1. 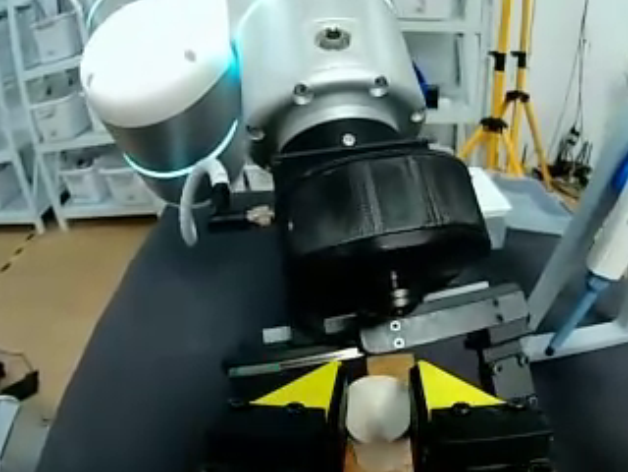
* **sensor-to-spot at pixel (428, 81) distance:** 2.1 metres
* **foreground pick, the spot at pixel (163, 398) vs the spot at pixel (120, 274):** the spot at pixel (163, 398)
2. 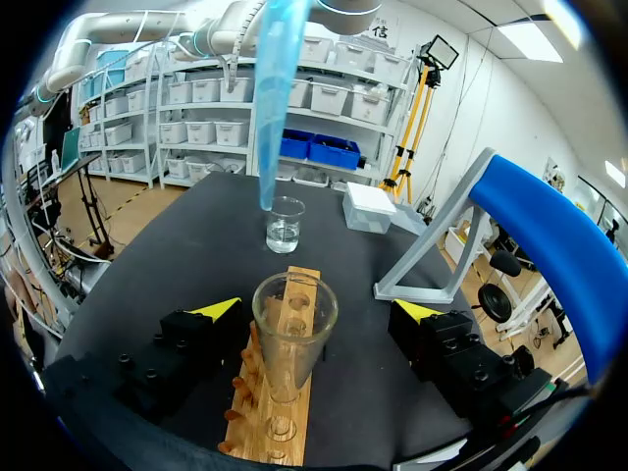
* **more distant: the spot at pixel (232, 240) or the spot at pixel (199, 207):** the spot at pixel (199, 207)
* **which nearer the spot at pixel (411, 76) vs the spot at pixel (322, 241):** the spot at pixel (322, 241)
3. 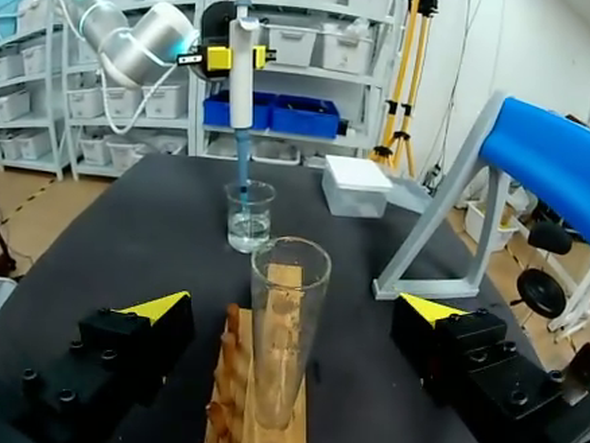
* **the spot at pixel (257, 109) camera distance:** 1.6 metres
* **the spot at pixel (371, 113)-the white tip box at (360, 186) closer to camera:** the white tip box at (360, 186)
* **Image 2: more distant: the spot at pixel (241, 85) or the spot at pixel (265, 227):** the spot at pixel (241, 85)
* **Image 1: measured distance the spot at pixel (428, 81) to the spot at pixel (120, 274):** 1.9 metres
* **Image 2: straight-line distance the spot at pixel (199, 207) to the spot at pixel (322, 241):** 0.3 metres
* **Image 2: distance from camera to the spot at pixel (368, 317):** 0.3 metres
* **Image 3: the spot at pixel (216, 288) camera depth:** 0.3 metres
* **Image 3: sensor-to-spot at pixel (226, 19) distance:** 0.3 metres
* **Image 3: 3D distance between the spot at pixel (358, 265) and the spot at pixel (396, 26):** 1.6 metres
